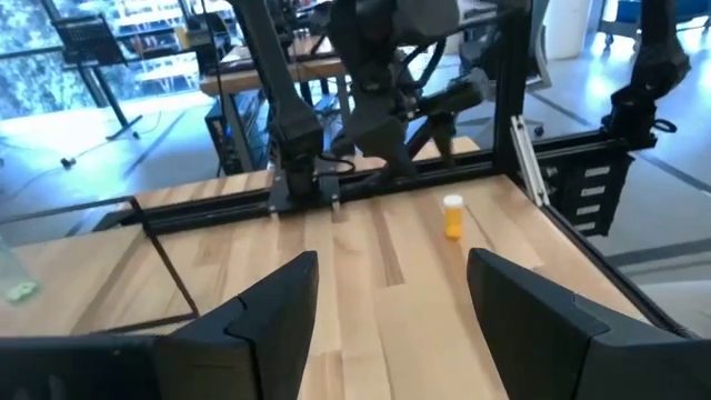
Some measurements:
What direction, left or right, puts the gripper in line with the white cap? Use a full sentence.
The lateral correction needed for the white cap is to the right.
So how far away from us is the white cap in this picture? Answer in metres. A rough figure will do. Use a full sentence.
Along the camera's viewing axis, the white cap is 0.50m out.
